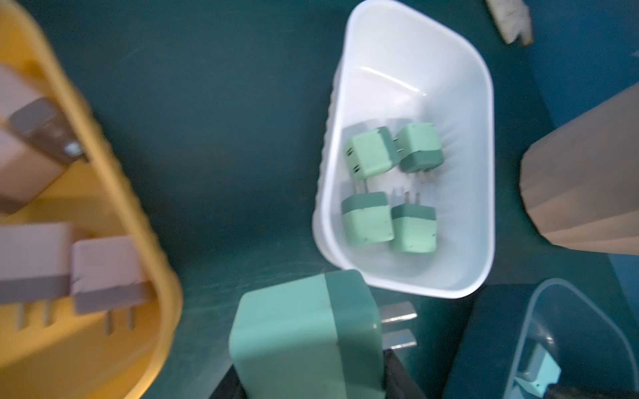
What gripper opening do I need for the light teal plug near <371, 150>? About 50 mm.
Compare the depth of the yellow box and the white bin near <411, 73>. Which is farther? The white bin.
Which one is deeper in the image, the blue bin near <546, 312> or the light teal plug near <371, 150>? The blue bin.
